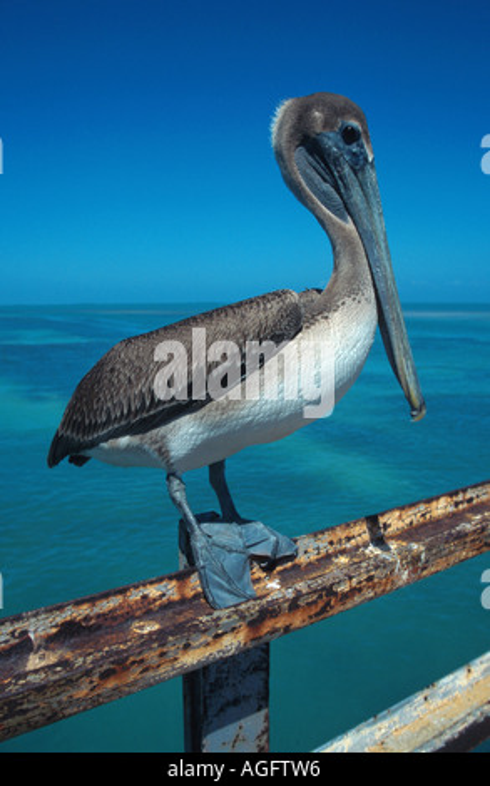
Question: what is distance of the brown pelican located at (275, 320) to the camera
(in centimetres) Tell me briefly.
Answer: Maybe 76.9 cm.

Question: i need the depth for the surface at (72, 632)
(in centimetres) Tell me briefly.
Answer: 60.1 cm.

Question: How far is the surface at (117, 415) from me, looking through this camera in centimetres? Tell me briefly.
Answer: Approximately 83.6 cm.

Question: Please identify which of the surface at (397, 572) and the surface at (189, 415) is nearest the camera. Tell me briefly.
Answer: I'd say the surface at (397, 572).

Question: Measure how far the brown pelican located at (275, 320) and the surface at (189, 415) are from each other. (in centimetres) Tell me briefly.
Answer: About 12.0 cm, straight-line.

